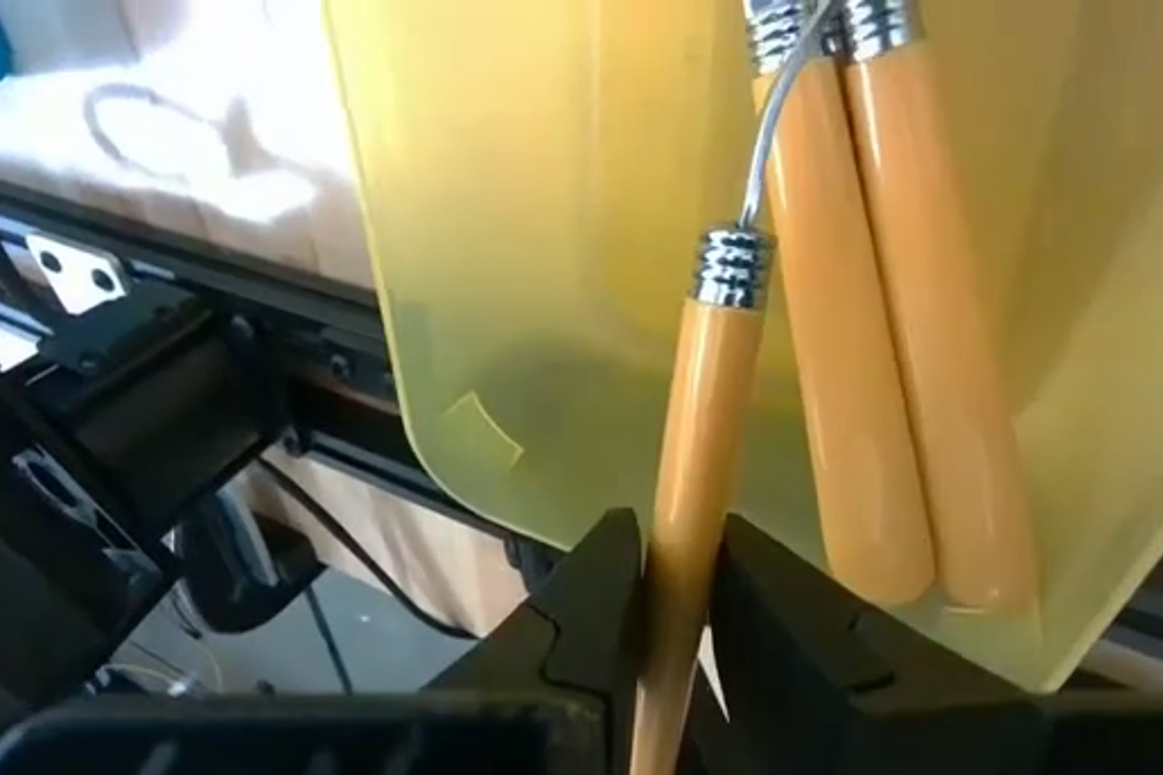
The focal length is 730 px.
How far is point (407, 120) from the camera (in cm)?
12.6
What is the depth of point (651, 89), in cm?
15.5
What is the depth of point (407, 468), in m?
0.24
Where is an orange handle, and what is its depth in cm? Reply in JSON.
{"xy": [854, 405], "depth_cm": 12.3}
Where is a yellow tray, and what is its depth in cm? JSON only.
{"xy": [552, 114], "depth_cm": 16.6}
